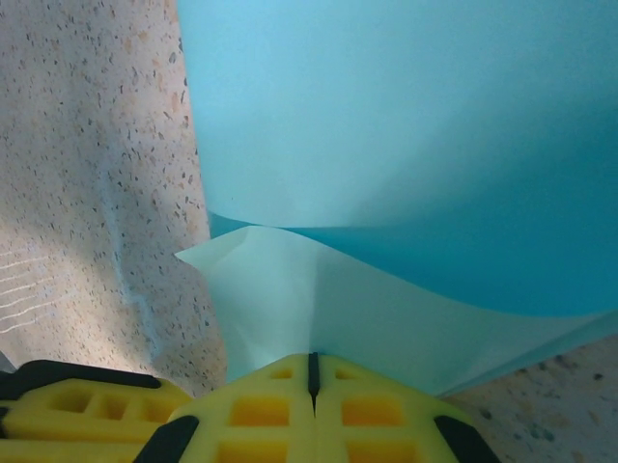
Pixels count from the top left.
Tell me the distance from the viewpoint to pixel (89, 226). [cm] Estimated at 16.6 centimeters.
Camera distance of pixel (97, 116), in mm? Depth: 135 millimeters.
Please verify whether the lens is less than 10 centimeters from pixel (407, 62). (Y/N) Y
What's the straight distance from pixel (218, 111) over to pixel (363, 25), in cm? Straight line: 4.3 centimeters.
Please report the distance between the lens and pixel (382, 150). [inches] About 2.7 inches.
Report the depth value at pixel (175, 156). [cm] Roughly 11.0 centimeters from the viewpoint.
